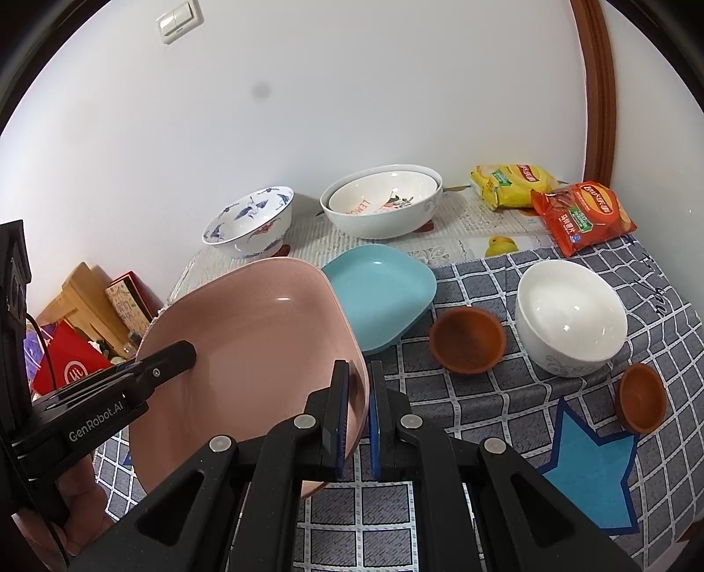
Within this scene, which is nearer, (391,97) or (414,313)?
(414,313)

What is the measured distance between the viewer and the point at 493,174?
0.39 meters

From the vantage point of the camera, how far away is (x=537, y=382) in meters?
0.20

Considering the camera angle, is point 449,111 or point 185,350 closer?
point 185,350

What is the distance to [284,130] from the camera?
42.2cm

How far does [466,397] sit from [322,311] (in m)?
0.15

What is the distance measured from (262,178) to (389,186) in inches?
9.95

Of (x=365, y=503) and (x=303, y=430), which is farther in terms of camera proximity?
(x=365, y=503)

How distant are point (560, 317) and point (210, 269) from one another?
576 mm

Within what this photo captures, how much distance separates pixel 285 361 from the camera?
0.15 metres

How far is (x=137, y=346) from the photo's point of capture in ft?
1.81

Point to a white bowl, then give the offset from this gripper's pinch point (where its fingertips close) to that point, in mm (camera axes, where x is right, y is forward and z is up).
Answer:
(569, 316), offset (219, 90, 20)

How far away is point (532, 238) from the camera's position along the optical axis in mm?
332

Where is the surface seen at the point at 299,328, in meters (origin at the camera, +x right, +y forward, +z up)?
(-0.034, 0.156, -0.017)

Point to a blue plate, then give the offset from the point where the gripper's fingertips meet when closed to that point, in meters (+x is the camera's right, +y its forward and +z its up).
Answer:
(379, 295), offset (0.025, 0.196, 0.042)

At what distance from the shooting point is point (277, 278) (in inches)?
6.57

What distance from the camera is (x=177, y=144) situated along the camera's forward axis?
0.41 meters

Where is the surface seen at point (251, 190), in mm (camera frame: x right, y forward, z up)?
(-220, 501, 228)

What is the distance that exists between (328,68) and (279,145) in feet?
0.58
